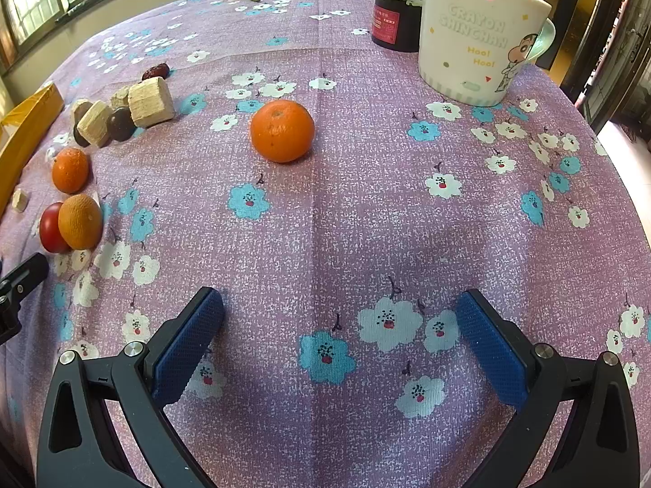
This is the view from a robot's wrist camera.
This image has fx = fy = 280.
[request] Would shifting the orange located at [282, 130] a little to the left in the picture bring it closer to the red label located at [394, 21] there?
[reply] no
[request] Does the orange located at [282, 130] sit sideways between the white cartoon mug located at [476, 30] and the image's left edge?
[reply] yes
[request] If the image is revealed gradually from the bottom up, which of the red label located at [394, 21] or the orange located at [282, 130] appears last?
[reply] the red label
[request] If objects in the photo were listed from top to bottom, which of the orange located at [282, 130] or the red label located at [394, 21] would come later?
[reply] the orange
